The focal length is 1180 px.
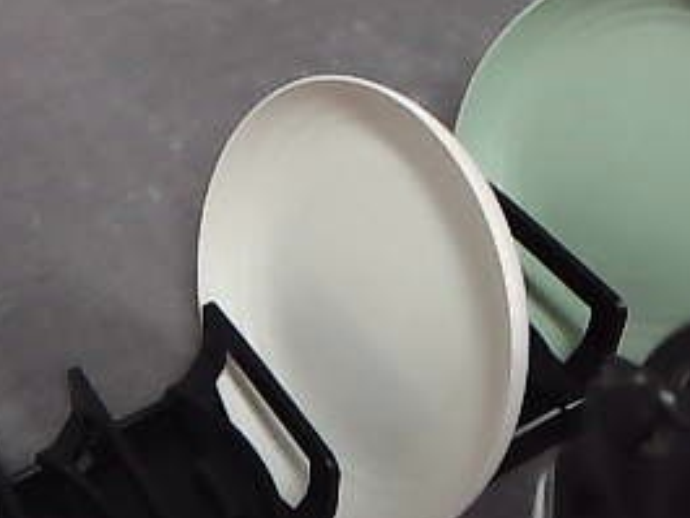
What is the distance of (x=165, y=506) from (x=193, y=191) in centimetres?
22.6

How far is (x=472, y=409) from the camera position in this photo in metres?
0.48

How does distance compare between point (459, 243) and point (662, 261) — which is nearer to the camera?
point (459, 243)

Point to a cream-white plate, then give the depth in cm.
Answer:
(358, 305), 53.4 cm

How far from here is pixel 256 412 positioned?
1.865ft

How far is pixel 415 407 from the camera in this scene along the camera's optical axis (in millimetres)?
512

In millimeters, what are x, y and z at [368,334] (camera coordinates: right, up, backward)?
(10, -33, -530)

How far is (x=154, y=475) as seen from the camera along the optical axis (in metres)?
0.57

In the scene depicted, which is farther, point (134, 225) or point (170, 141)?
point (170, 141)

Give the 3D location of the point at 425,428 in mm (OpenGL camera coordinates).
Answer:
(33, -70, -506)

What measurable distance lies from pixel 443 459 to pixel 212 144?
31.4cm

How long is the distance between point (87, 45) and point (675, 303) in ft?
1.45

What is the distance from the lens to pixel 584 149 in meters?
0.60

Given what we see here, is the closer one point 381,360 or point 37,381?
point 381,360

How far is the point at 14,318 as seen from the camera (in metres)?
0.64

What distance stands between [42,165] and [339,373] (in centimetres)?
28.3

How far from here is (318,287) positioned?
0.55 meters

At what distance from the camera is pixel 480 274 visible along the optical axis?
1.533 ft
